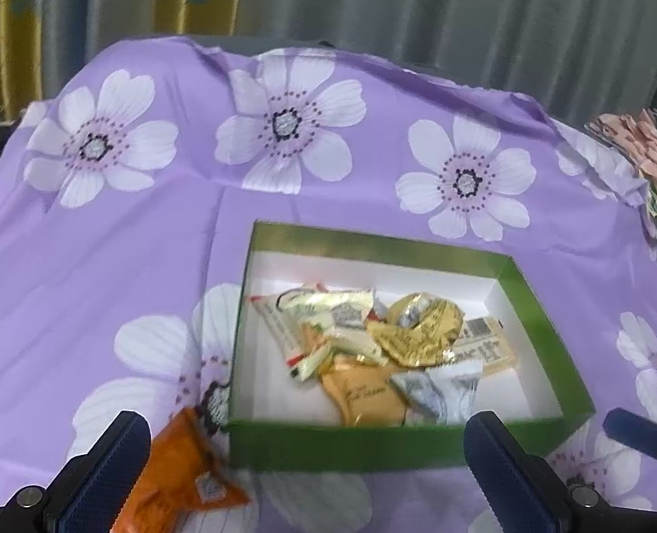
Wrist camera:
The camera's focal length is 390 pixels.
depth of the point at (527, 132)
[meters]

0.576m.

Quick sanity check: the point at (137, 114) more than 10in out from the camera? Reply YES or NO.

YES

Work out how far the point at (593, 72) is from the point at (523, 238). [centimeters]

Estimated: 91.4cm.

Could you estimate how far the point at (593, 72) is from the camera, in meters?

0.943m from the camera.

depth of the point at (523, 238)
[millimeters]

It's about 560mm away.

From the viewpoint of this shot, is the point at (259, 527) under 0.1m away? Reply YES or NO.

NO

